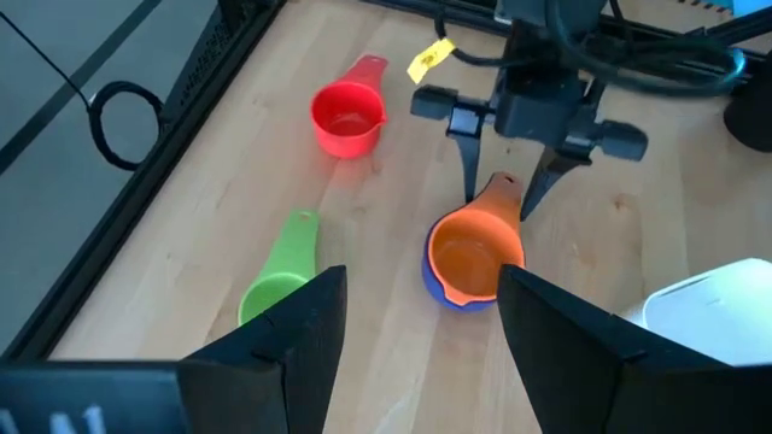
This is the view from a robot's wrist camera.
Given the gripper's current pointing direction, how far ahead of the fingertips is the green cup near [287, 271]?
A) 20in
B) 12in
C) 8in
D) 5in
C
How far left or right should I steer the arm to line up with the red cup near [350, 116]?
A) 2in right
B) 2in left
B
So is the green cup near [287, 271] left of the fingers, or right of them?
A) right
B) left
B
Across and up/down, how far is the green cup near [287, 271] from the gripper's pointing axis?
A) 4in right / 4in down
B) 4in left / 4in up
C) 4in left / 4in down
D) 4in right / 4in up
C
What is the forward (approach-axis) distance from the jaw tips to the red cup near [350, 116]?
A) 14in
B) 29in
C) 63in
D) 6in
A
